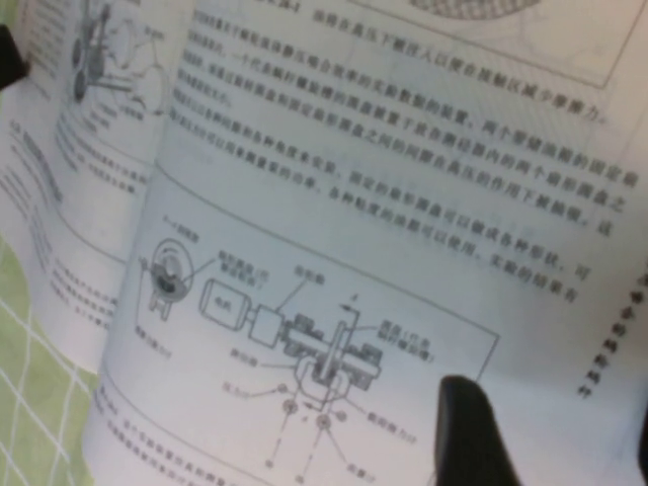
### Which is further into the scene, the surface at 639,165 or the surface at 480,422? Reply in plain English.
Of the surface at 639,165 and the surface at 480,422, the camera is farther from the surface at 639,165.

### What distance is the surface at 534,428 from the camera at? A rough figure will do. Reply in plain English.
The surface at 534,428 is at a depth of 135 millimetres.

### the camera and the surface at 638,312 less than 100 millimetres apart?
no

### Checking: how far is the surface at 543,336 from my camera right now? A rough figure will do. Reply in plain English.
Seen from the camera, the surface at 543,336 lies at a depth of 132 millimetres.

